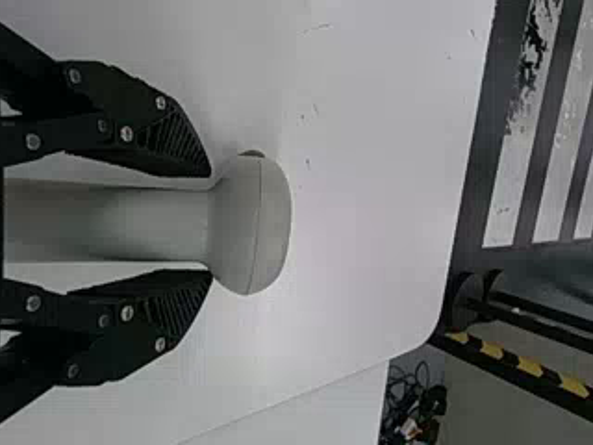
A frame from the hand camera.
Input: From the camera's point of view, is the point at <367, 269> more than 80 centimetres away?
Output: no
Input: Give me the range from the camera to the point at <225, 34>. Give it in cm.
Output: about 22.1 centimetres
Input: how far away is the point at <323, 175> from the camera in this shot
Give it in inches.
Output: about 11.2 inches
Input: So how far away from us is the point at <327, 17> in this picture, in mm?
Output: about 260 millimetres
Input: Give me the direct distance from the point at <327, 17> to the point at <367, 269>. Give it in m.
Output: about 0.195 metres
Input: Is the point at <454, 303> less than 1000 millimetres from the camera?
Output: no
